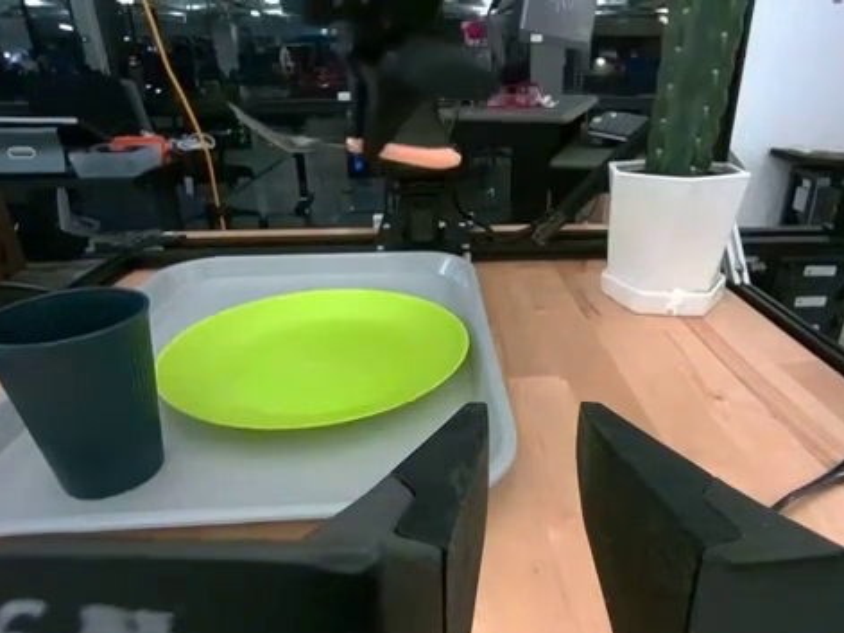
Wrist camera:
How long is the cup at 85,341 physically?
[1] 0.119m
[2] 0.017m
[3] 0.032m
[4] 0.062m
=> 1
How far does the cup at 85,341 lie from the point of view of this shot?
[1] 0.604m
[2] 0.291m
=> 2
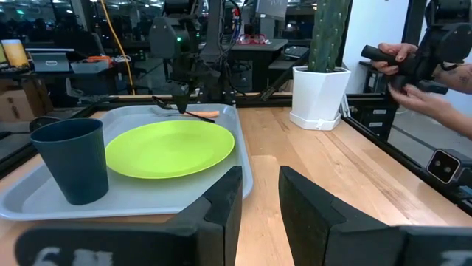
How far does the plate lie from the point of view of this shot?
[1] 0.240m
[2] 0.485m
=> 2
